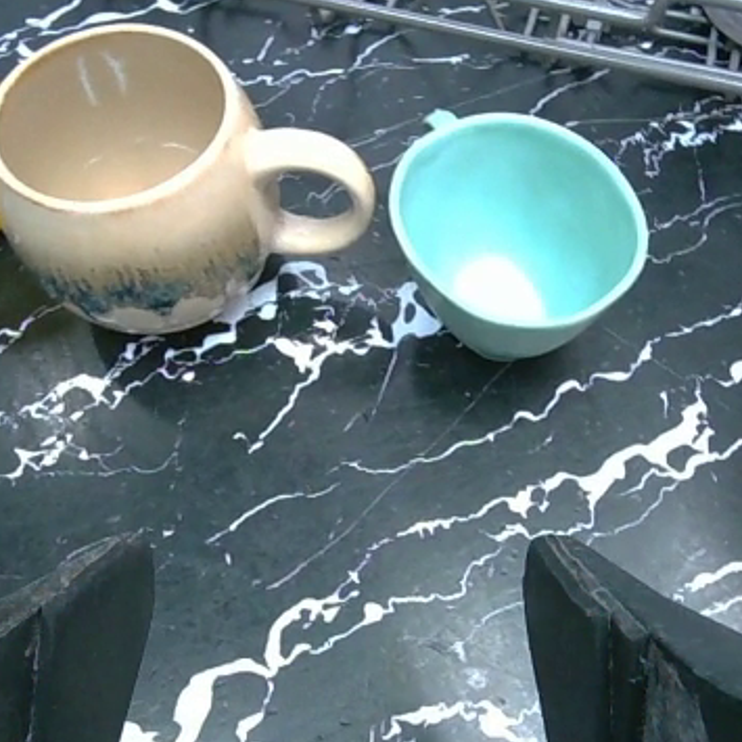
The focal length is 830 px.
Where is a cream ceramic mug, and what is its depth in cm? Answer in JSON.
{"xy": [134, 161], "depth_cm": 32.8}
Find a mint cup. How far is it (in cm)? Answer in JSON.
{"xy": [519, 224], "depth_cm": 33.0}
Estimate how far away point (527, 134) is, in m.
0.307
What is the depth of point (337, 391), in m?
0.330
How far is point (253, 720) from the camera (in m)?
0.282
